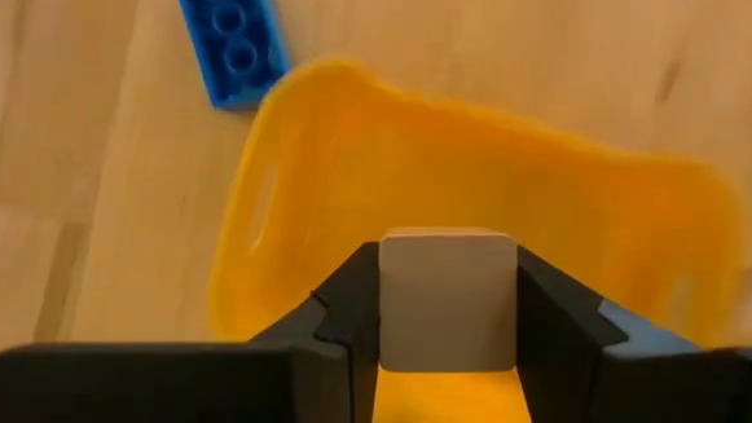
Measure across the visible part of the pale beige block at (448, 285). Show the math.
Real size ~ 3.0 cm
Edges: (448, 229), (448, 371)
Size in the image = 371 - 229 = 142 px
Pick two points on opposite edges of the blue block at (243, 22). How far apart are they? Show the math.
Real size ~ 3.3 cm
Edges: (192, 39), (273, 13)
Size in the image = sqrt((273 - 192)**2 + (39 - 13)**2) = 85 px
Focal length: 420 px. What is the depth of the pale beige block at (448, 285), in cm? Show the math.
Distance = focal length * real size / size in the image = 420 * 3.0 / 142 = 8.9 cm
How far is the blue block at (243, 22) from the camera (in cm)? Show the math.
Distance = focal length * real size / size in the image = 420 * 3.3 / 85 = 16.3 cm
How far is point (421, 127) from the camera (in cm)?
18.2
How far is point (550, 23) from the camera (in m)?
0.187
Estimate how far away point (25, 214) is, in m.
0.183
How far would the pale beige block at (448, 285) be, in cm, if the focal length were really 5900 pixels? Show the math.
Distance = focal length * real size / size in the image = 5900 * 3.0 / 142 = 124.6 cm
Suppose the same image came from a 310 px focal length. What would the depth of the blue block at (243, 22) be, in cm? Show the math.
Distance = focal length * real size / size in the image = 310 * 3.3 / 85 = 12.0 cm
